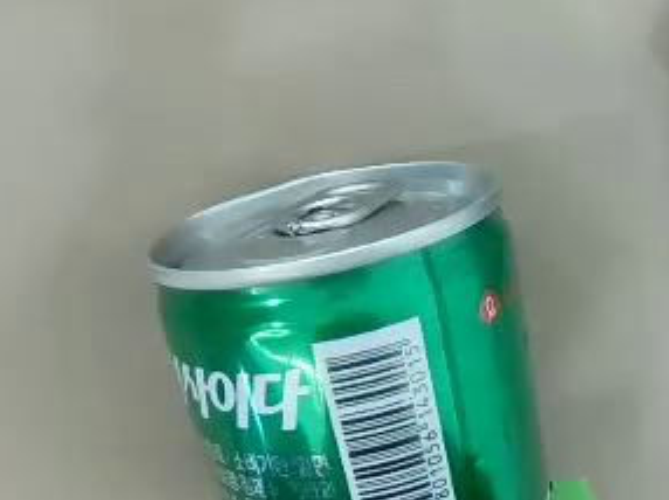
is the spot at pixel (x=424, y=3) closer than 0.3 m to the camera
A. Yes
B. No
A.
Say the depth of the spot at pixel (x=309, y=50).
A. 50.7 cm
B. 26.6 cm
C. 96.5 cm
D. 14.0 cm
D.
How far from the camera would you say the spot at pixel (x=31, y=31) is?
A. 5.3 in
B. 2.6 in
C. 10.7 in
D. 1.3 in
A.
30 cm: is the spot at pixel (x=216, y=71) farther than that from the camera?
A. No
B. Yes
A.
